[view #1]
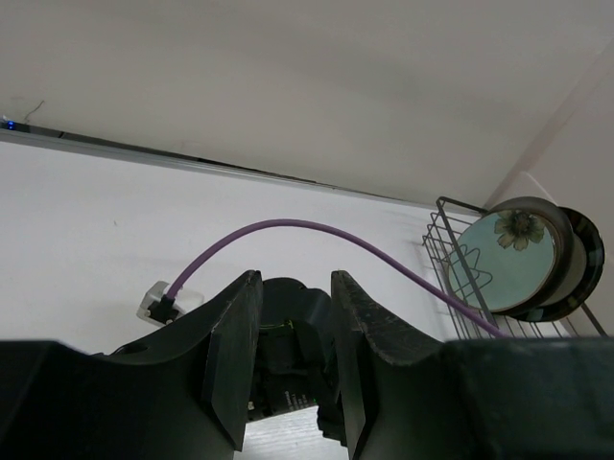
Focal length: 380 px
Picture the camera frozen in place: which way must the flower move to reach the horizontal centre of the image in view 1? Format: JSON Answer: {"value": "left"}
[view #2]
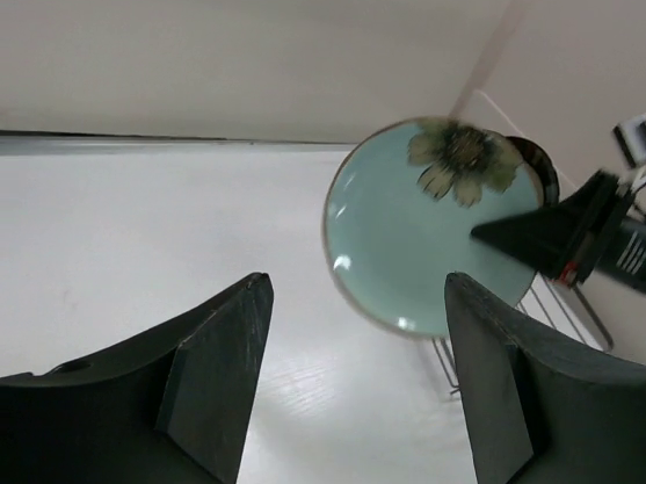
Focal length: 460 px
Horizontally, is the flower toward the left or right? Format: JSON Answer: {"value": "right"}
